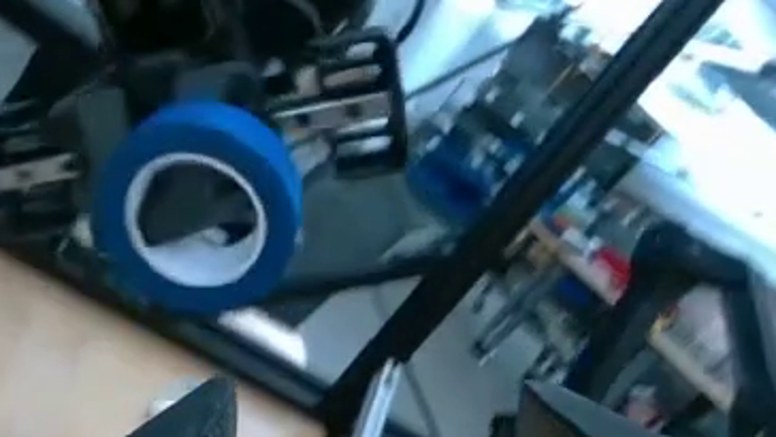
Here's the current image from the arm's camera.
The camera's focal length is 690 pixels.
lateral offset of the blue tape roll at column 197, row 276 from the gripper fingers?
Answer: 4.5cm left.
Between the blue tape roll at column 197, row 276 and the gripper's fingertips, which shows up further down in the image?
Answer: The gripper's fingertips.
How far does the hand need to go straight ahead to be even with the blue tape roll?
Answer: Roughly 10.4cm.
